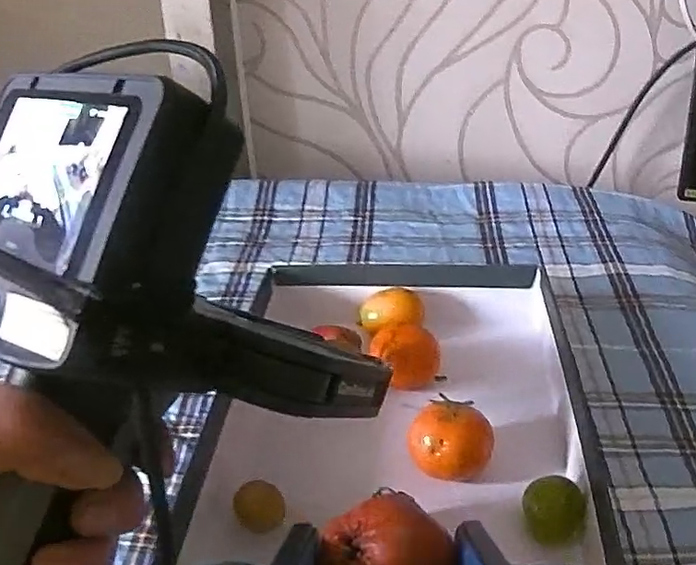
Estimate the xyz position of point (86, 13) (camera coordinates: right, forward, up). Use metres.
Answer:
(-0.268, 0.632, 0.282)

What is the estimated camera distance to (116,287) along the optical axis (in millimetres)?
156

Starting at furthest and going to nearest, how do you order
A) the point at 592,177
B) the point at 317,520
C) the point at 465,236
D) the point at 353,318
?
the point at 592,177
the point at 465,236
the point at 353,318
the point at 317,520

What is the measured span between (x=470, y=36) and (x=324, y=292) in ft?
1.190

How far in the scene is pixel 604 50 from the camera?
24.99 inches

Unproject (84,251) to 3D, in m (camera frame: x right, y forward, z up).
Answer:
(-0.062, 0.155, 0.009)

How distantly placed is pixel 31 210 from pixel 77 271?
2.9cm

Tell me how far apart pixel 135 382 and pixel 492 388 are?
0.243 metres

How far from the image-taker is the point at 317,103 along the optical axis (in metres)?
0.710

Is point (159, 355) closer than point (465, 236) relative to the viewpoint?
Yes

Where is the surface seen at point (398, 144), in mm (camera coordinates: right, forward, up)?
(53, 722, 148)

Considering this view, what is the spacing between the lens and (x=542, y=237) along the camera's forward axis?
0.515 metres

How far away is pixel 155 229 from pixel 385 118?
575mm

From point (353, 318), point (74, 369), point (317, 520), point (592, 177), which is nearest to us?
point (74, 369)

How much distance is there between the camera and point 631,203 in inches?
21.96

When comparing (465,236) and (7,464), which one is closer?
(7,464)

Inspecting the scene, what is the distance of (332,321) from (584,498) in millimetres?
201

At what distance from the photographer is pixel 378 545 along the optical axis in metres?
0.118

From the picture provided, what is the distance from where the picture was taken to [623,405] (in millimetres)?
354

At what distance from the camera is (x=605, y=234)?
509 millimetres

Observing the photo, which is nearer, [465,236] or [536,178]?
[465,236]

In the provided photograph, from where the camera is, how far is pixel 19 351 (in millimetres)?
155

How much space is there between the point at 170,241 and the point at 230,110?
1.817 feet
